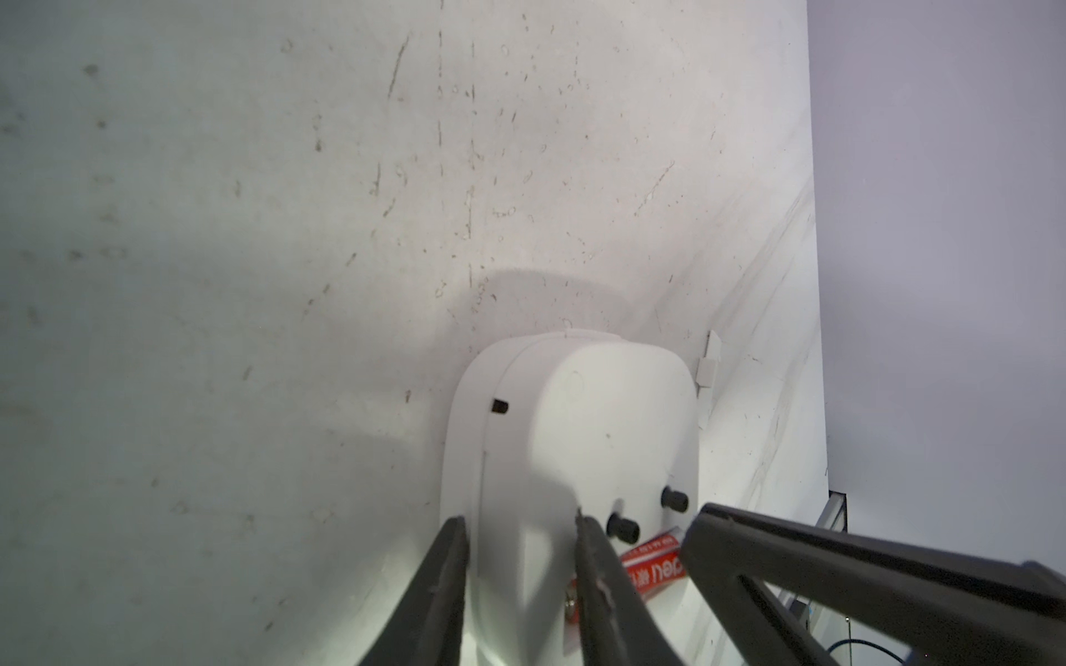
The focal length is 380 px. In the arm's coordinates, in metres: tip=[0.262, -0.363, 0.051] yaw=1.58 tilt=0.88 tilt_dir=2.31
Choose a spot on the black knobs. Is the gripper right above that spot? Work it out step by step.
Black knobs: pixel (622, 525)
Spot straight below the gripper: (524, 539)
Error right in the image ≈ 0.028 m
Error up in the image ≈ -0.001 m
Image right, in the arm's axes = (cos(yaw), sin(yaw)) = (cos(1.58), sin(1.58)) = (-0.009, 1.000)
Image up, in the arm's axes = (-sin(yaw), cos(yaw)) = (-1.000, -0.009)
Move = error right × image right + error up × image up = 0.028 × (-0.009, 1.000) + (-0.001) × (-1.000, -0.009) = (0.001, 0.028) m
New position = tip + move = (0.262, -0.363) + (0.001, 0.028) = (0.263, -0.335) m
Distance to move = √(0.001² + 0.028²) = 0.028 m
Lined up (within 0.02 m)? 0.028 ≥ 0.02, so no
